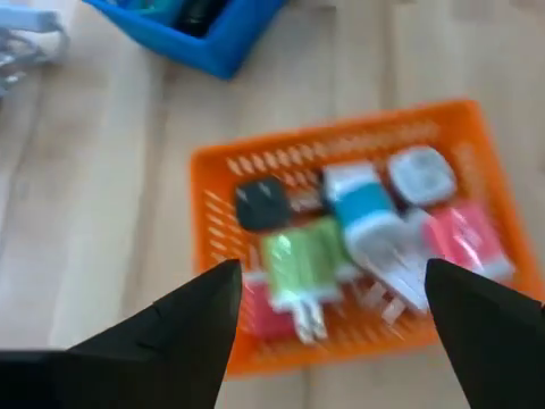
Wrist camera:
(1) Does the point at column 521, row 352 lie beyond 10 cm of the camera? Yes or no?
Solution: no
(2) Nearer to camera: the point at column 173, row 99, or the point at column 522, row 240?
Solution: It looks like the point at column 522, row 240 is nearer.
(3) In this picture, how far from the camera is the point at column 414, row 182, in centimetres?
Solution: 18.9 cm.
